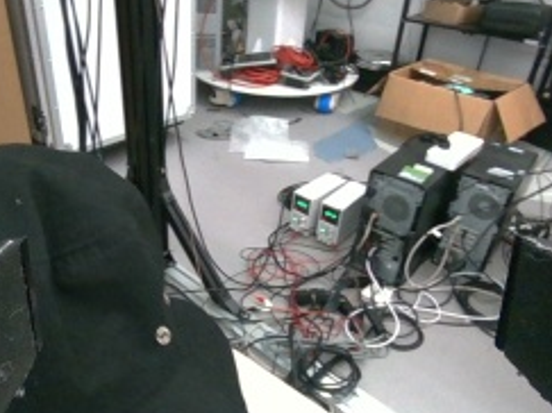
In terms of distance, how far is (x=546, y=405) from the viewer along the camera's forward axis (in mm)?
1240

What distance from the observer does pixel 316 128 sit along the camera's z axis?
260.3 cm

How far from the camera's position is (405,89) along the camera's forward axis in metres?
2.392

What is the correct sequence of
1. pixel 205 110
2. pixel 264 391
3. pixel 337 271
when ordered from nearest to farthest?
pixel 264 391, pixel 337 271, pixel 205 110

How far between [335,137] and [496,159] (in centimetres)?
102.3

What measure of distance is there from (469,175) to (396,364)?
586 millimetres

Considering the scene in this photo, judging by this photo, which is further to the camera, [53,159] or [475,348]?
[475,348]

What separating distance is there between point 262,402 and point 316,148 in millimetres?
2031

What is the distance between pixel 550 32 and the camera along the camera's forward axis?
8.032 ft

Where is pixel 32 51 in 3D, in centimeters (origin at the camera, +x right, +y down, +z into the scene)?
(-83.3, -53.5, 161.7)

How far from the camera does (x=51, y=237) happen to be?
212 millimetres

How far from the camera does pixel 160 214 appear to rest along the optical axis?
140.2cm

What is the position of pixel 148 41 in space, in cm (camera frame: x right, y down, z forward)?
(-30.1, -38.7, 114.5)

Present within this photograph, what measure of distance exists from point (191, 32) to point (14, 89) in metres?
0.942

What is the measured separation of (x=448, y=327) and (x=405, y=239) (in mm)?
273

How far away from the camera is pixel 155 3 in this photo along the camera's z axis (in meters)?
1.111

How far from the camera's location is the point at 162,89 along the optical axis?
1240 millimetres

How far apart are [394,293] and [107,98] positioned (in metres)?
1.265

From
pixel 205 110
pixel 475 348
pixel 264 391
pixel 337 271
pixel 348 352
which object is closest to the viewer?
pixel 264 391

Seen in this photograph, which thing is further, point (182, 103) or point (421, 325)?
point (182, 103)

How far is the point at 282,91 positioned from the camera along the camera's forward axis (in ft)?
8.618

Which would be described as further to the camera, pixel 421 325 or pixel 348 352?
pixel 421 325

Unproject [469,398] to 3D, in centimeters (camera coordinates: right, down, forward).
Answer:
(45.9, 46.3, 122.8)
